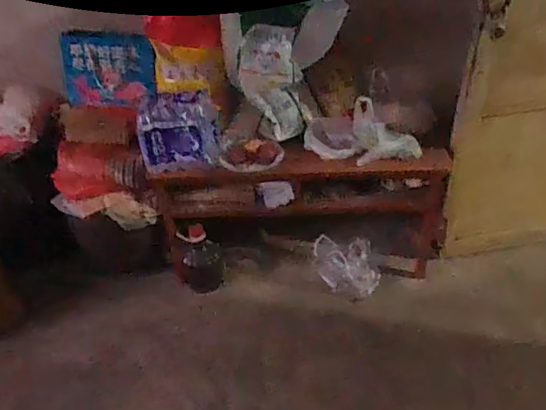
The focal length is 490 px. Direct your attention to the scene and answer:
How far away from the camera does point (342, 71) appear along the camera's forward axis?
167.0 centimetres

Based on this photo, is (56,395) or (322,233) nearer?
(56,395)

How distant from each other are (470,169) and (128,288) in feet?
4.305

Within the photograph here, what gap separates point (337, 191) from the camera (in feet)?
5.806

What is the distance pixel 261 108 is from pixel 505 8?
2.604ft

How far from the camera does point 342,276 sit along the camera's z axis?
1824mm

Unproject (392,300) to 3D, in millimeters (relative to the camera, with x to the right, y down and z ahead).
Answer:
(450, 360, 1853)

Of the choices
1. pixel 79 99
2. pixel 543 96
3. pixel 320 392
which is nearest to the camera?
pixel 320 392

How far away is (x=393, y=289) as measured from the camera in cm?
185.1

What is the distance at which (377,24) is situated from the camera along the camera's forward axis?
5.154 feet

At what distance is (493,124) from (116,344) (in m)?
1.471

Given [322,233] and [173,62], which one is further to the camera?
[322,233]

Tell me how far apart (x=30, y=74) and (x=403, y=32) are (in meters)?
1.285

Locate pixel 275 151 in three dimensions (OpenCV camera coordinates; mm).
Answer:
(7, -181, 1652)

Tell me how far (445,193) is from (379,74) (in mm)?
482

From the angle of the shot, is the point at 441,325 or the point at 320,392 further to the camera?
the point at 441,325

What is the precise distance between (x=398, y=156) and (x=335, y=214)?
1.069ft

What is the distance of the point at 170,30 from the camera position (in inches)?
63.20

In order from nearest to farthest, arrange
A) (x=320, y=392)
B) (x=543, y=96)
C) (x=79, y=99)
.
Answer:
(x=320, y=392), (x=543, y=96), (x=79, y=99)

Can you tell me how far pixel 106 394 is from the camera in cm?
155.7

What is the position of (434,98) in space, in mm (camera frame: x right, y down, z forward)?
(537, -353, 1633)

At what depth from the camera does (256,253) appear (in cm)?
188.5

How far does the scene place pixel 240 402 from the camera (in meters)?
1.457
